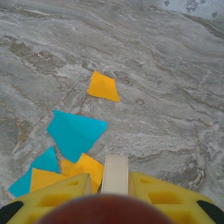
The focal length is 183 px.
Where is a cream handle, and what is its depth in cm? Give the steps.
Location: (115, 174)
Endpoints: (103, 173), (128, 174)
Size in pixels = √((128 - 103)² + (174 - 173)²) = 25 px
Actual size ≈ 1.2 cm
Distance = focal length · actual size / size in pixels = 183 · 1.2 / 25 = 8.8 cm
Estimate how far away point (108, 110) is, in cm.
27.8
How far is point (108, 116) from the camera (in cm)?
27.4
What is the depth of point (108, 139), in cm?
25.8
